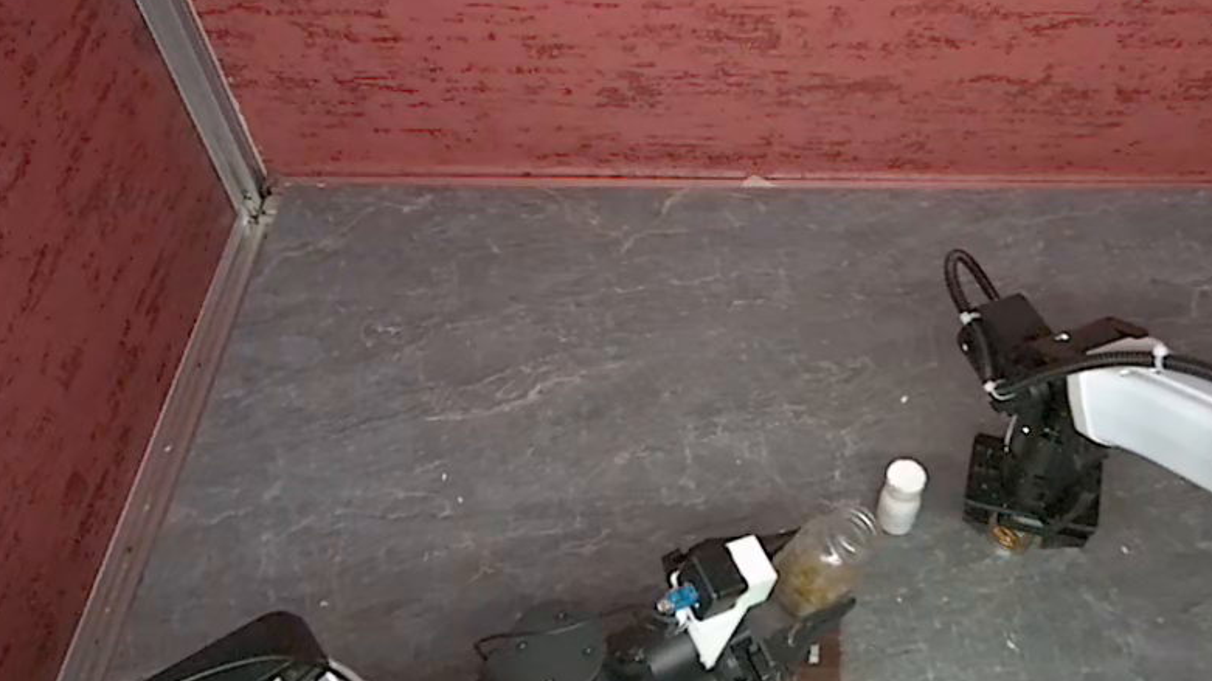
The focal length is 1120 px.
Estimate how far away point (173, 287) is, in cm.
112.9
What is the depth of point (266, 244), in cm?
121.5
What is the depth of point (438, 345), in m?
1.11
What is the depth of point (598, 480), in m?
1.02
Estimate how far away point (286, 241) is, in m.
1.20
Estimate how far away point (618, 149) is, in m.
1.25
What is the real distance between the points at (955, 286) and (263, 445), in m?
0.65
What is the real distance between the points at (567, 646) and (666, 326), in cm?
52.0
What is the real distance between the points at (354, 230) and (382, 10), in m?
0.24
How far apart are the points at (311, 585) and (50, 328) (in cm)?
30.0
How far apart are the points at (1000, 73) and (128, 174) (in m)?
0.85
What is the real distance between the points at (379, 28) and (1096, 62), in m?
0.72
